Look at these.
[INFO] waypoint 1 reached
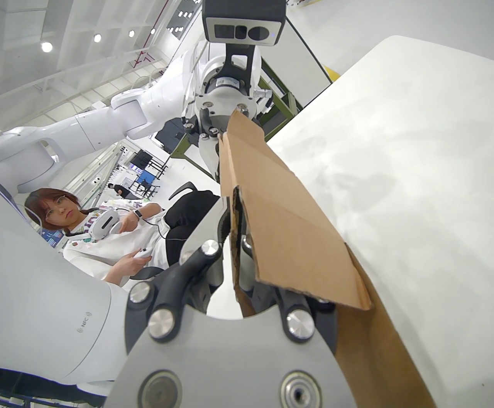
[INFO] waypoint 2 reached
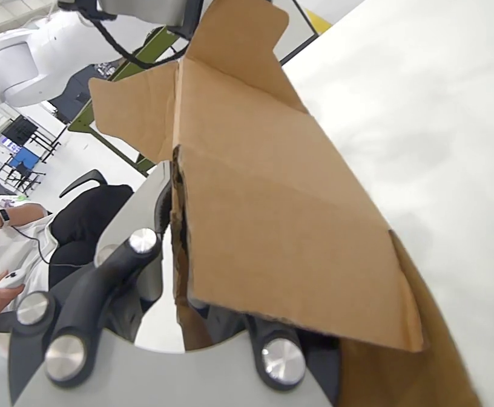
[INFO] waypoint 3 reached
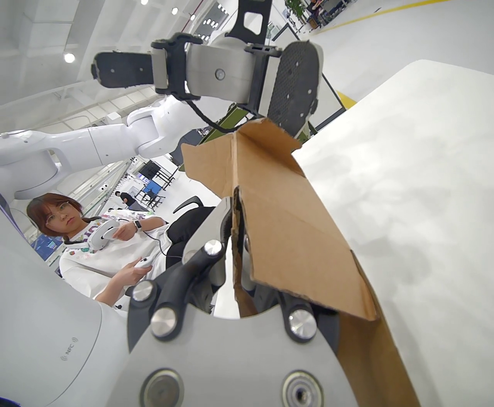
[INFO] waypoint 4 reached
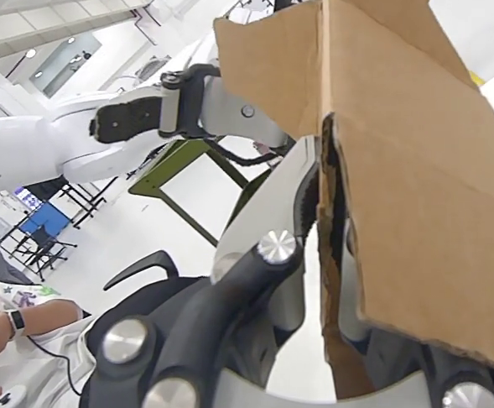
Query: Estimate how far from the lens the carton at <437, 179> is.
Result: I'd estimate 8.2 centimeters.
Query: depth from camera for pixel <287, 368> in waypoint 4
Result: 48.6 centimeters.
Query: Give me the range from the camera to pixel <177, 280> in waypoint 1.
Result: Roughly 6.7 centimeters from the viewpoint.
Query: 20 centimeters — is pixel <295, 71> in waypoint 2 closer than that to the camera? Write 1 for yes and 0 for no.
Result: 0
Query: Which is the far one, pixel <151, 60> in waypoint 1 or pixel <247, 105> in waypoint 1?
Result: I'd go with pixel <151, 60> in waypoint 1.
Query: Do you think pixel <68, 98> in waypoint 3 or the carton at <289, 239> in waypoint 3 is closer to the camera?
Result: Should be the carton at <289, 239> in waypoint 3.
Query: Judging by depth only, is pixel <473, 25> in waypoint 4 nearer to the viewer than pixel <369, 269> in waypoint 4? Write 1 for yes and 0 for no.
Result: 0
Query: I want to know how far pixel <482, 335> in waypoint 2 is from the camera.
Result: It's 19.6 centimeters away.
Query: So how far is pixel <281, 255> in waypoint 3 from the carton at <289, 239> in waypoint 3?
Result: About 1.2 centimeters, straight-line.
